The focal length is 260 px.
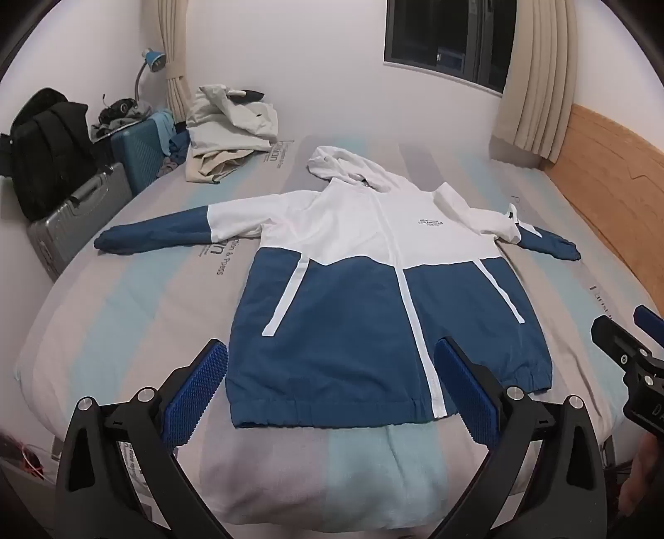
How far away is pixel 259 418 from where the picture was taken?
249 millimetres

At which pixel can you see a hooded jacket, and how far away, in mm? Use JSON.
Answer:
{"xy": [373, 265], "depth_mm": 450}

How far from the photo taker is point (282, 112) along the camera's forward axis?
105.0 cm

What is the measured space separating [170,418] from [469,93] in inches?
58.90

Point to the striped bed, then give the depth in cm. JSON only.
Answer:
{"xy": [137, 299], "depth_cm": 38.2}

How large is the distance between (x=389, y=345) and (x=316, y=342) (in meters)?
0.099

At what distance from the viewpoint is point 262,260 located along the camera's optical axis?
1.407ft

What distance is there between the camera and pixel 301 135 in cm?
112.9

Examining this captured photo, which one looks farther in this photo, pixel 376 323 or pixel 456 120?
pixel 456 120

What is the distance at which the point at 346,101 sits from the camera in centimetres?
101.4

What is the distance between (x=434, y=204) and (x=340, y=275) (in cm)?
45.2

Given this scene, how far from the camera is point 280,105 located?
40.35 inches

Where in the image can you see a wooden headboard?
[613, 182]

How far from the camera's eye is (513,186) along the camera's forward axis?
3.029 feet

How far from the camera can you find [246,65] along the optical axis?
86.7 centimetres

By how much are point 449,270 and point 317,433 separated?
376 mm

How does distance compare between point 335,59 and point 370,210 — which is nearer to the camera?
point 370,210

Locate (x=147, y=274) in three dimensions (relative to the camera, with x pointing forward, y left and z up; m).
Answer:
(0.430, 0.374, -0.002)

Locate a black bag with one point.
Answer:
[45,149]

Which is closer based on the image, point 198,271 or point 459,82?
point 198,271

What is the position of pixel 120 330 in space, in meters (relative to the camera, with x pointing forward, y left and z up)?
(0.327, 0.366, -0.099)
